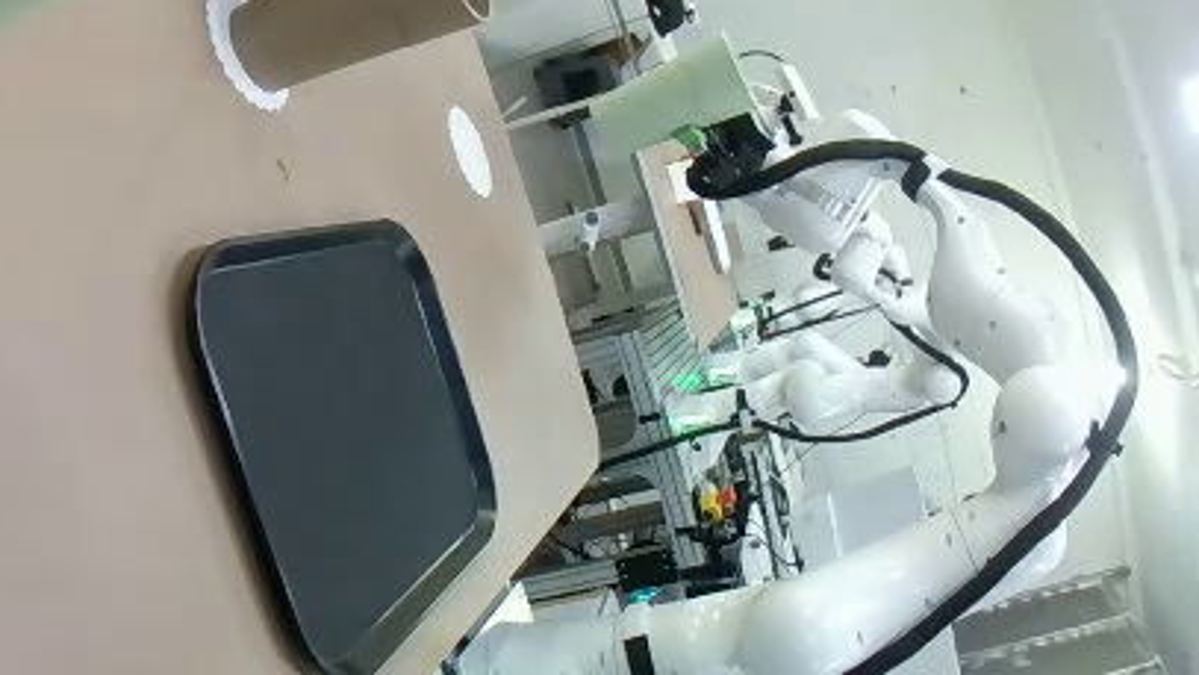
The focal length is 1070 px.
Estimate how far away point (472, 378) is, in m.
0.910
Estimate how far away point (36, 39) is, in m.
0.473
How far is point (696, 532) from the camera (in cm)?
255.3
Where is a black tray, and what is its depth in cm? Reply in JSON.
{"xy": [331, 372], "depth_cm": 68.0}
